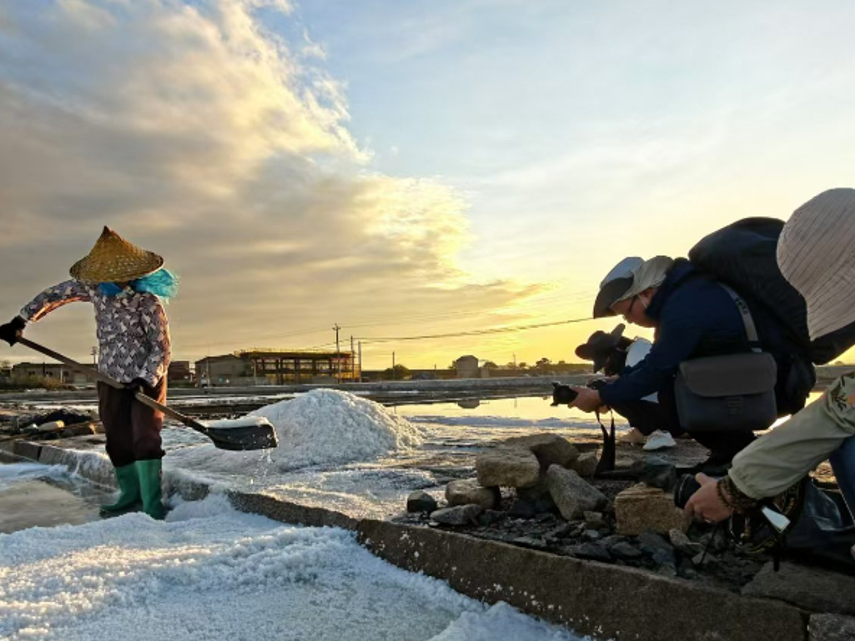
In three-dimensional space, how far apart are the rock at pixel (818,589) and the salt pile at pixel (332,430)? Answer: approx 2.73 m
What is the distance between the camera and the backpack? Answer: 1.97 m or so.
